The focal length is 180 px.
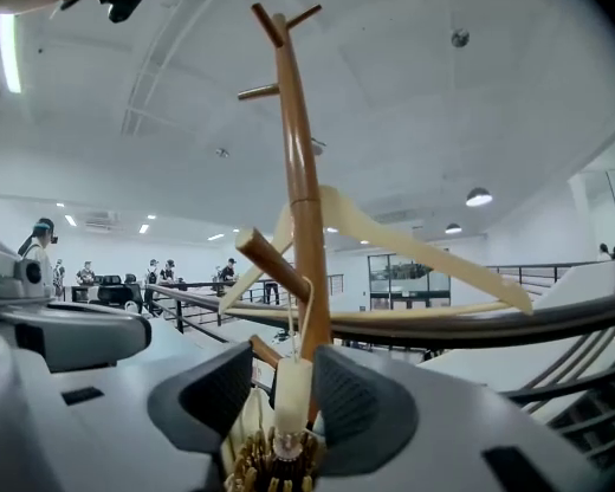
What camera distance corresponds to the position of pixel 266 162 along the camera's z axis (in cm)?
324.2

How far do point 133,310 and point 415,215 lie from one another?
20.627 feet

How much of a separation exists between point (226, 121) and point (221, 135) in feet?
0.96

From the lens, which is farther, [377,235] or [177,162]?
[177,162]

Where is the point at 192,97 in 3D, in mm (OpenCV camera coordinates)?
(-1450, -2009, 1690)

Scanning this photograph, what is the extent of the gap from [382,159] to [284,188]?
223.7 cm

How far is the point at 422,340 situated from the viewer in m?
0.38

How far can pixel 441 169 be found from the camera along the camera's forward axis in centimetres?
352.3

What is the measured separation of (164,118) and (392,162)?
419.7cm

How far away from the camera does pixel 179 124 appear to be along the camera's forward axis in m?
1.99

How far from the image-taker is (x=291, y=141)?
0.18 m

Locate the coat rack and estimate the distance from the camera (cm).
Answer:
[300, 176], 17.2 cm

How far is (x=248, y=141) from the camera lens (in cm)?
269.1

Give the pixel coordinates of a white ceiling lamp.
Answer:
(480, 199)

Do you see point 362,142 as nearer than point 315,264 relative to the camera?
No

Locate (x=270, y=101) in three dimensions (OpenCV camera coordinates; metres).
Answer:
(-0.464, -2.042, 2.096)

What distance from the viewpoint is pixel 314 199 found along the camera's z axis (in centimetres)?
17.1

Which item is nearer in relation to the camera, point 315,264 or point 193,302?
point 315,264

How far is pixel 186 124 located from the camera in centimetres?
204.8
